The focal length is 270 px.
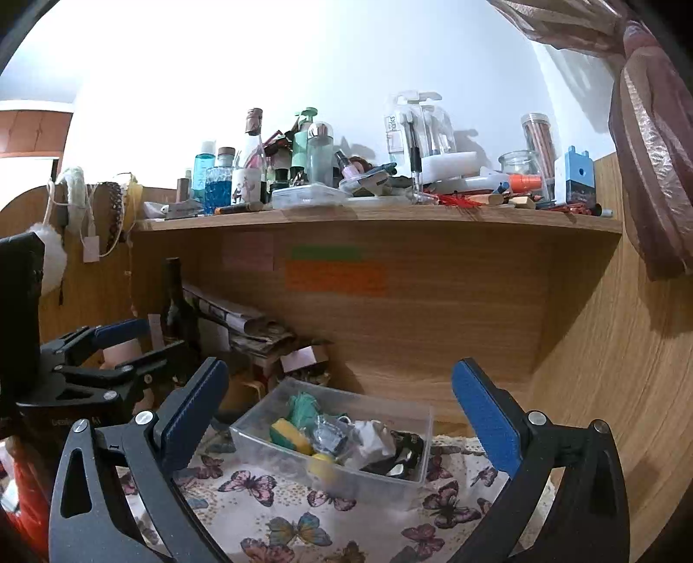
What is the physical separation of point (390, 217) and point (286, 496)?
14.19 inches

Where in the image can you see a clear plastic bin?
[416, 438]

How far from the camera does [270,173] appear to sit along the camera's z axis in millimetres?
380

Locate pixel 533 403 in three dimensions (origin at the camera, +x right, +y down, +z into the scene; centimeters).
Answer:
(36.1, 21.7, 36.3)

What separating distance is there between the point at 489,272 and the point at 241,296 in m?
0.522

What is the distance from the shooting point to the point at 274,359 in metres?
0.491

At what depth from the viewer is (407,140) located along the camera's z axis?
38.0 cm

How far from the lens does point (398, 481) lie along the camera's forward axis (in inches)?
8.96

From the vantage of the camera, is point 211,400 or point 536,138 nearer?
point 211,400

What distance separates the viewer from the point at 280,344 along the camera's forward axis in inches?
19.82

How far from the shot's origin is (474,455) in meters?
0.311

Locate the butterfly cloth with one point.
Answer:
[282,520]

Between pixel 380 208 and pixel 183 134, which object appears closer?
pixel 380 208

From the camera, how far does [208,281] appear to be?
2.009 feet

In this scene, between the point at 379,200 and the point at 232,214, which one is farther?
the point at 232,214

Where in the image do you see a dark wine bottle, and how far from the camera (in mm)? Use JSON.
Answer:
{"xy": [176, 303], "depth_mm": 387}

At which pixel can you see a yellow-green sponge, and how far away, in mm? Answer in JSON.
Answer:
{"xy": [288, 435], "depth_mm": 320}

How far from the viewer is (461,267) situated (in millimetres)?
432

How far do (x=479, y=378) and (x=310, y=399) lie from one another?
36.7cm

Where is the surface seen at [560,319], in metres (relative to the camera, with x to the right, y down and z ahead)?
(0.358, 0.053, 0.321)
